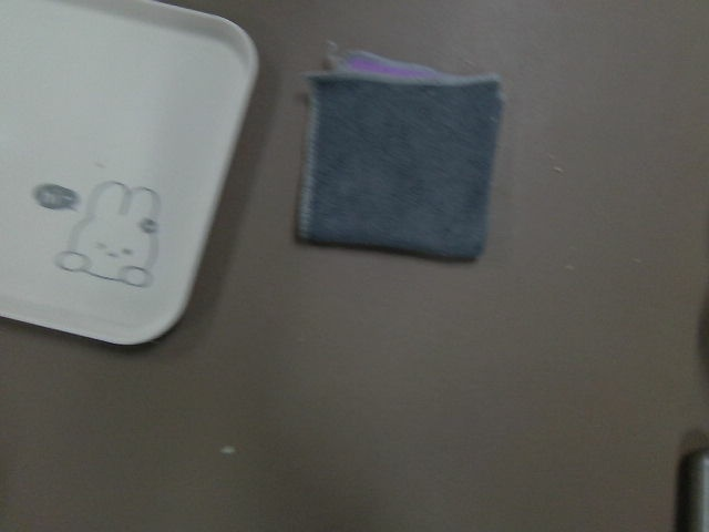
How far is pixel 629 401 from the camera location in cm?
33.2

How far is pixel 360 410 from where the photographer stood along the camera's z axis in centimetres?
32.5

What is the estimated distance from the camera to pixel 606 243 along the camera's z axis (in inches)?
13.52

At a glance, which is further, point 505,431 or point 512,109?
point 512,109

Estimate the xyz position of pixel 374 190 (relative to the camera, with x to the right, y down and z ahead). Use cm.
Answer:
(1.3, -4.8, 33.3)

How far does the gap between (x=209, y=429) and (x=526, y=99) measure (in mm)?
303

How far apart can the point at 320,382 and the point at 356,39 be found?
234 millimetres

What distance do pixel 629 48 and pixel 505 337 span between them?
224mm

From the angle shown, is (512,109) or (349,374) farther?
(512,109)

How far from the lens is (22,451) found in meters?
0.314

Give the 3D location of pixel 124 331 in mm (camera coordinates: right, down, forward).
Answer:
(-144, 42, 319)

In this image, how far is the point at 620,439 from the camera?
1.079 feet

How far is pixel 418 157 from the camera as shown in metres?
0.337

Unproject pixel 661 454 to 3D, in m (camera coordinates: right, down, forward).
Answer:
(0.197, 0.123, 0.329)

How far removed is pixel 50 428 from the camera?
12.46 inches

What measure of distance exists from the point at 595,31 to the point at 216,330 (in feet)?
1.092

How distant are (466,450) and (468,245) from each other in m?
0.130

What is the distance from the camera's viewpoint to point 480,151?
0.339 m

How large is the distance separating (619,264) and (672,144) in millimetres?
94

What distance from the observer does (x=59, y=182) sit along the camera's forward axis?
0.333 m

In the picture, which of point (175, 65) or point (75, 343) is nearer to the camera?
point (75, 343)
